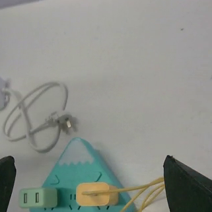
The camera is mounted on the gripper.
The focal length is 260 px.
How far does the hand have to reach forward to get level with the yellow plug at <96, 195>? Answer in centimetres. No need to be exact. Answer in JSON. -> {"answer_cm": 6}
